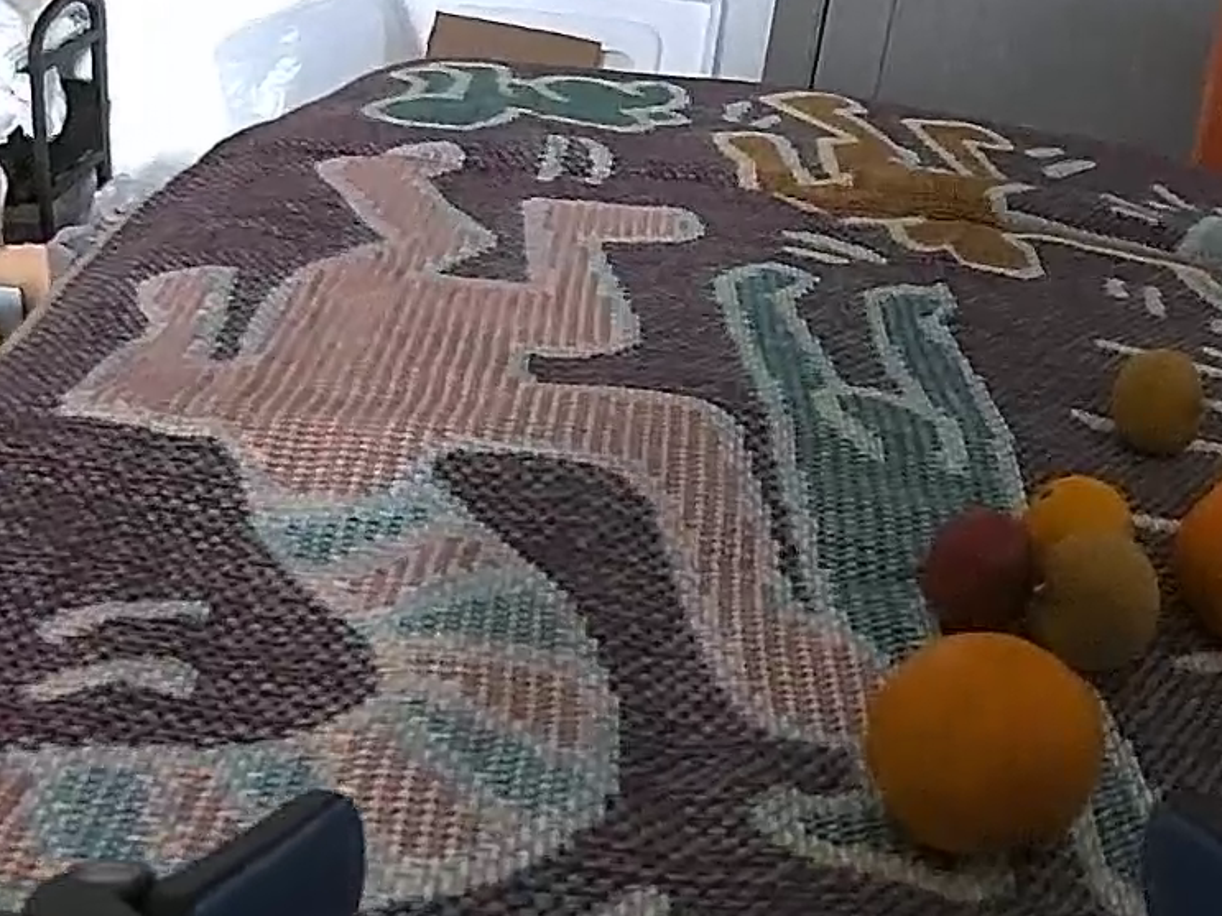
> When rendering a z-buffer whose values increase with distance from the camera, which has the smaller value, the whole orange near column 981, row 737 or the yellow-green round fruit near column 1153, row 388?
the whole orange
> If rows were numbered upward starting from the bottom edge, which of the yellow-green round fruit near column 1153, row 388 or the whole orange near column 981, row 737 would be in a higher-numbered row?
the yellow-green round fruit
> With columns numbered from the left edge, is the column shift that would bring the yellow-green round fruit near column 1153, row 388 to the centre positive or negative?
negative
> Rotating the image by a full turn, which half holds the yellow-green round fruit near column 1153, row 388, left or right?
right
